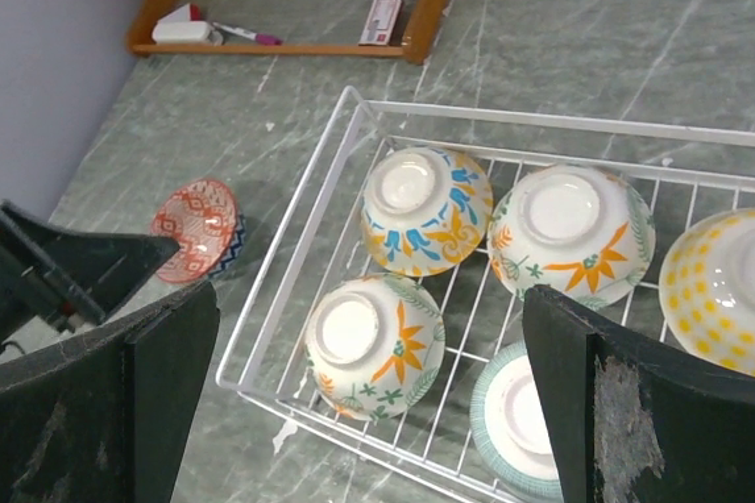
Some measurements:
1. Looking down the gripper's axis, how far ahead of the tips is the yellow-dotted bowl at (729, 285)?
Looking down the gripper's axis, the fingertips are behind the yellow-dotted bowl at (729, 285) by 3.3in.
2. Looking at the image, is the yellow-dotted bowl at (729, 285) situated on the gripper's left or right?
Horizontally, the yellow-dotted bowl at (729, 285) is offset from the gripper to the right.
3. Operator question: is the dish rack at (314, 219) to the gripper's left in this view?
yes
4. Still short of the dish rack at (314, 219) after the jaws advance 4in straight ahead?
yes
